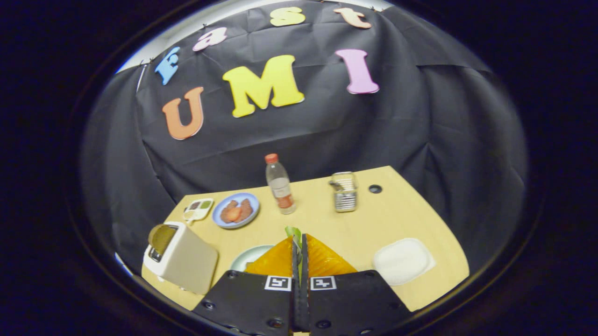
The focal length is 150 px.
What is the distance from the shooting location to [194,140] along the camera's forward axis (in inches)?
26.71

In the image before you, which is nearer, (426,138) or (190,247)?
(190,247)

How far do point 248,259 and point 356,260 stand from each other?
0.283m

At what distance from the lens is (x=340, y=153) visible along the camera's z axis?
2.556 ft

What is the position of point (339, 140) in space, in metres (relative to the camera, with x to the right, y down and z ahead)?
(0.186, -0.177, 0.742)

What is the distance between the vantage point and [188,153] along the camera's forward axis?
0.698 meters

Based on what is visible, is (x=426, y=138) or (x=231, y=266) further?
(x=426, y=138)

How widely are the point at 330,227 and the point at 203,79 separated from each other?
100.5cm

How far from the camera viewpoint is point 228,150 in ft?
2.405

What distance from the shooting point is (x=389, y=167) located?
0.658 meters

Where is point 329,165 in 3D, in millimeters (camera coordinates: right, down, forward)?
(141, -31, 807)

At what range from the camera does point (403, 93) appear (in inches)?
22.19

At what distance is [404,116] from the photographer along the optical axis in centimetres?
64.2

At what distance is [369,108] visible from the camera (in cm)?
65.2

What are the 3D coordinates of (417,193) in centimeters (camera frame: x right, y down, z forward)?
(43.2, 10.0, 44.2)

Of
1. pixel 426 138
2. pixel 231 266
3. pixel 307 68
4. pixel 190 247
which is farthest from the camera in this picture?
pixel 426 138

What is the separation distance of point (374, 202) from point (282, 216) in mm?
328

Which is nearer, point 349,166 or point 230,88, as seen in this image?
point 230,88

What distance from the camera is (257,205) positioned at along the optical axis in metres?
0.548

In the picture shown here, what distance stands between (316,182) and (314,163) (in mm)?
156

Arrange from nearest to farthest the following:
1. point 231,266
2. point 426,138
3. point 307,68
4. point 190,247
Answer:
point 190,247
point 231,266
point 307,68
point 426,138

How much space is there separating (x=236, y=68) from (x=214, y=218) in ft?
2.653

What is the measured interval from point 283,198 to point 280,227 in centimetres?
11.4
